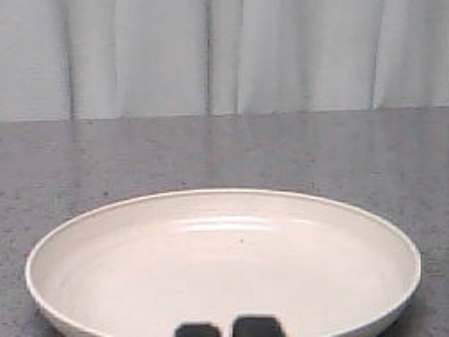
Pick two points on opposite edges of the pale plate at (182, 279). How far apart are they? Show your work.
Real size ≈ 18.9 cm
Endpoints: (29, 286), (419, 269)
Size in pixels = sqrt((419 - 29)^2 + (286 - 269)^2) = 390 px
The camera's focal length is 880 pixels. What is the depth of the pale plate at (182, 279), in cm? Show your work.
Depth = focal length * real size / size in pixels = 880 * 18.9 / 390 = 42.6 cm
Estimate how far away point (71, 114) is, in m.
0.838
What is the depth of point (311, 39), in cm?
83.8
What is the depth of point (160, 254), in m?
0.492
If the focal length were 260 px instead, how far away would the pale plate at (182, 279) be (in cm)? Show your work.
Depth = focal length * real size / size in pixels = 260 * 18.9 / 390 = 12.6 cm
